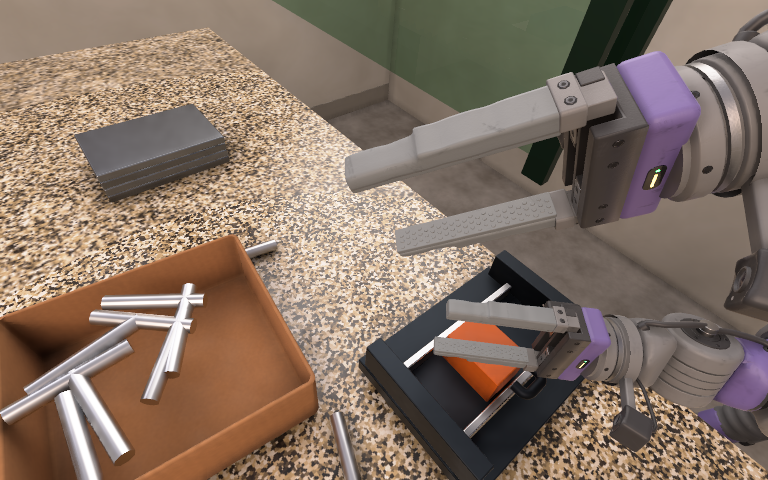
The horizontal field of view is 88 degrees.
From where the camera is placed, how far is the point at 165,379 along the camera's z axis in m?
0.399

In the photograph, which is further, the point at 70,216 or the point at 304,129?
the point at 304,129

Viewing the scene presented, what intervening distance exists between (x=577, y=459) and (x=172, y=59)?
127.1 cm

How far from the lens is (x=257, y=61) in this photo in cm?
200.4

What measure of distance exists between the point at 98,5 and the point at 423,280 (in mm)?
1700

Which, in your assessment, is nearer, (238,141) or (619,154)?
(619,154)

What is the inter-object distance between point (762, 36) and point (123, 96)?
1126mm

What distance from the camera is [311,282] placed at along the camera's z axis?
24.08 inches

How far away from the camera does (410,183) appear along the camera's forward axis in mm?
2152

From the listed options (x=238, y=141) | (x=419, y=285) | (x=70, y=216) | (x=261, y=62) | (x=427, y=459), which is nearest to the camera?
(x=427, y=459)

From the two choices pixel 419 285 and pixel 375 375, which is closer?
pixel 375 375

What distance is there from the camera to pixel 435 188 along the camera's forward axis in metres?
2.139

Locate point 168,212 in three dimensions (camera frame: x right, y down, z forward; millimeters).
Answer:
(-376, -48, 691)

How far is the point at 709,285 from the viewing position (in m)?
1.662

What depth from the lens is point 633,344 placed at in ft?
1.202

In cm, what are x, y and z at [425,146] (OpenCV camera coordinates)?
(1.9, -4.2, 17.9)

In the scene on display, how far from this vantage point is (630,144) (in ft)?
0.545

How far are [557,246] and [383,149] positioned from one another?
6.266 ft

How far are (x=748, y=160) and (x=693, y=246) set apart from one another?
186.5cm

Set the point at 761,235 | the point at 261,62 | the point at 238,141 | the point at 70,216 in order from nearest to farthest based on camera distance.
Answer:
the point at 761,235 < the point at 70,216 < the point at 238,141 < the point at 261,62

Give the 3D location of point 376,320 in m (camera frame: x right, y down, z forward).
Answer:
(-0.011, 0.117, 0.574)

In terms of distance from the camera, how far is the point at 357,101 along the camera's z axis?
259.4 centimetres

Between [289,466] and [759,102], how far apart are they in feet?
1.599
